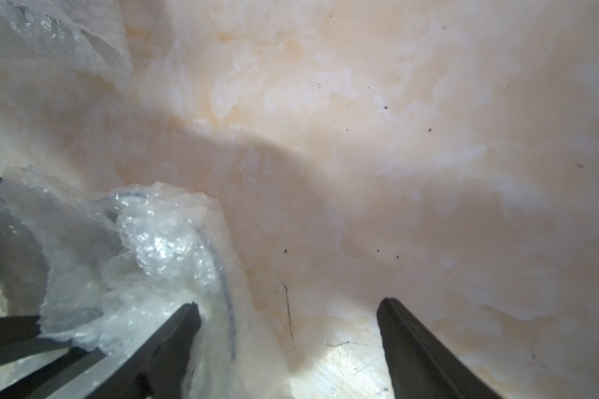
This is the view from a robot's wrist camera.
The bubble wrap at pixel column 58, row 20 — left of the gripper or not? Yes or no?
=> yes
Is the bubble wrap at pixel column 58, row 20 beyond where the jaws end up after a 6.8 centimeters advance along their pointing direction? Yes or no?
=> yes
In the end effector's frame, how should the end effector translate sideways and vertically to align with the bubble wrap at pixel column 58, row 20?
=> left: 16.1 centimeters / up: 10.9 centimeters
